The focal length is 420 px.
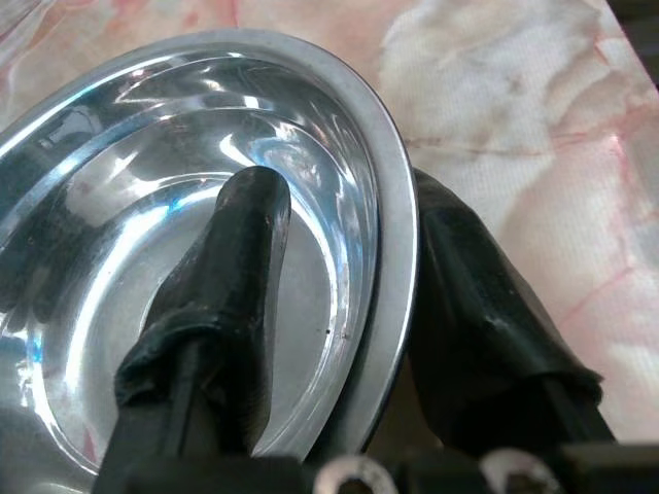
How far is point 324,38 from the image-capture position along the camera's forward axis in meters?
0.173

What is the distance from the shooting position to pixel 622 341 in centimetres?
8.8

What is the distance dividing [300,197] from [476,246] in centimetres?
7.2

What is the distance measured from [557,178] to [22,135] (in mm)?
165

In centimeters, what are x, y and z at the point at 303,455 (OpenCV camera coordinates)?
(-0.4, 3.1, 6.1)

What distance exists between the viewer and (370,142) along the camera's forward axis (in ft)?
0.285

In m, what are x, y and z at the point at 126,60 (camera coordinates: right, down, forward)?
(-0.064, -0.058, 0.133)

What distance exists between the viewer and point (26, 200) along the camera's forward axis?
14.0 centimetres

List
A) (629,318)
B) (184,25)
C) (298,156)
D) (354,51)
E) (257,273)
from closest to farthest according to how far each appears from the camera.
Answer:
(257,273)
(629,318)
(298,156)
(354,51)
(184,25)

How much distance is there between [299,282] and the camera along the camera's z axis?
12.3cm

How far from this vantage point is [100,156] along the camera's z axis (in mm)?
146

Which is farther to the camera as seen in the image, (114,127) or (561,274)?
(114,127)

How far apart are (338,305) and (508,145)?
0.069 metres

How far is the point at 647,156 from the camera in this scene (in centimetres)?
10.7

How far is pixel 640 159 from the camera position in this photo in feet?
0.353

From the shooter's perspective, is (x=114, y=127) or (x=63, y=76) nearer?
(x=114, y=127)

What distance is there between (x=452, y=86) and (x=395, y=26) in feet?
0.146
